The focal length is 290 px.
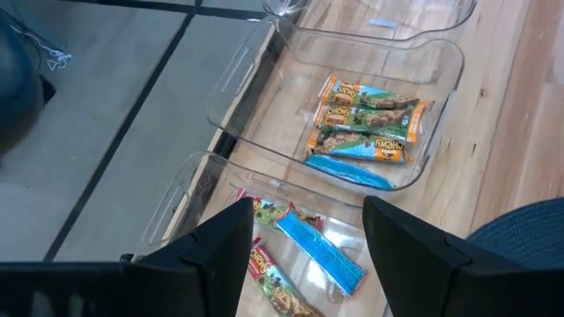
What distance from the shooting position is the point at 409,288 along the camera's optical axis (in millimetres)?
74

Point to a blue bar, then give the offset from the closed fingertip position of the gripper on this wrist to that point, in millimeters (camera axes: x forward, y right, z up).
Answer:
(322, 255), offset (207, 32, -86)

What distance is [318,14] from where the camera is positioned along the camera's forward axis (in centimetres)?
49.1

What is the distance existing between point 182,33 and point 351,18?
6.179ft

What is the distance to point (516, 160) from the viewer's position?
32.0cm

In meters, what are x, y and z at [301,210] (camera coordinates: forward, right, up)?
(0.376, 0.024, -0.064)

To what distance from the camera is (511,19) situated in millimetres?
382

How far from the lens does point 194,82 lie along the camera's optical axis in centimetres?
179.4

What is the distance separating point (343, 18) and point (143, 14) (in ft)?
7.752

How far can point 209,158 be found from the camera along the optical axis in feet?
1.381

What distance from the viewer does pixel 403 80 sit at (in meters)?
0.399

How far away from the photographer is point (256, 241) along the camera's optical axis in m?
0.370

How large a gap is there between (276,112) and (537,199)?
13.32 inches

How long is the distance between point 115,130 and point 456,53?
2009 millimetres

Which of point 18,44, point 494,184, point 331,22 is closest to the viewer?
point 494,184

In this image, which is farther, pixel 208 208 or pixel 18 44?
pixel 18 44

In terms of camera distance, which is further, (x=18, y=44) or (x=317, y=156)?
(x=18, y=44)

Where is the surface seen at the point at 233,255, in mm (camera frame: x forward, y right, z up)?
(78, -14, -26)
